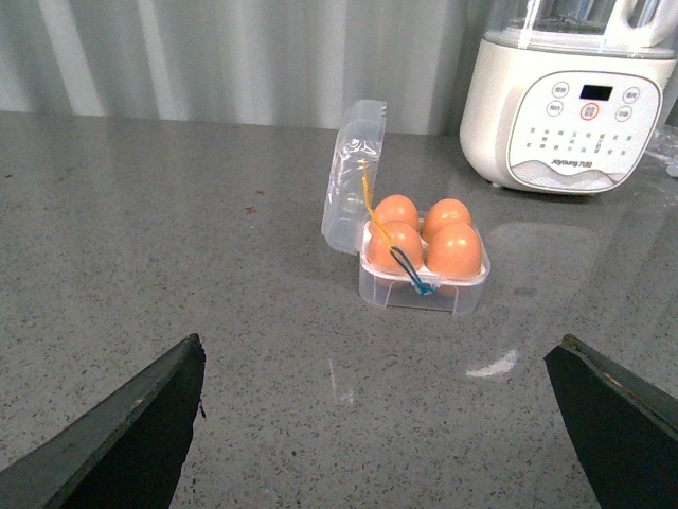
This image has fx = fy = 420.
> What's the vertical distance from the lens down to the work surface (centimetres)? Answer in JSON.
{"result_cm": 20.8}
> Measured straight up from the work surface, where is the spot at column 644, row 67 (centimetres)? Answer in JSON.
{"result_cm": 15.8}
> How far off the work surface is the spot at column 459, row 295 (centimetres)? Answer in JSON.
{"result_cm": 2.0}
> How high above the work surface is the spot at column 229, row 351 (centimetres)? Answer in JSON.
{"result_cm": 0.0}
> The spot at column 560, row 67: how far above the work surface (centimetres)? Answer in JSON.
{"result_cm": 15.3}
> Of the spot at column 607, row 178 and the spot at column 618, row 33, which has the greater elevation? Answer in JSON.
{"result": "spot at column 618, row 33"}
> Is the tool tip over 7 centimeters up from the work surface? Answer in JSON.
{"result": true}
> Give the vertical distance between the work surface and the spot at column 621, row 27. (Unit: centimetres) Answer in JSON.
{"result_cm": 19.0}
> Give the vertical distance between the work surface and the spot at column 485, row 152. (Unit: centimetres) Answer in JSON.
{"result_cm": 4.9}
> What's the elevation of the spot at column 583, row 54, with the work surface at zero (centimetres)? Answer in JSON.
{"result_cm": 16.6}
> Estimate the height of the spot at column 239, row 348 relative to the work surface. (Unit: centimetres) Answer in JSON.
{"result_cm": 0.0}
